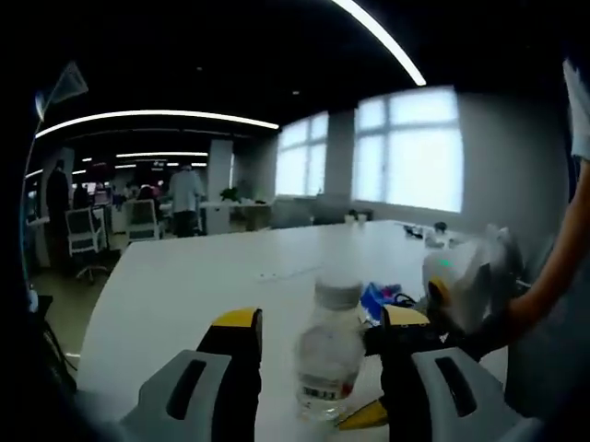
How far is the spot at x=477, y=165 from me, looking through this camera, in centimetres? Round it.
166
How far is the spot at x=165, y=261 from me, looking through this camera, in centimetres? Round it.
52
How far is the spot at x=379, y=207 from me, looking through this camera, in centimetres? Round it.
277
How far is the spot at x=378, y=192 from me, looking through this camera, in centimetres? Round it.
277
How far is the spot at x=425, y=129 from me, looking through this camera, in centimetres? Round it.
210
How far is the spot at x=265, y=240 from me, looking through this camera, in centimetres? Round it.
91
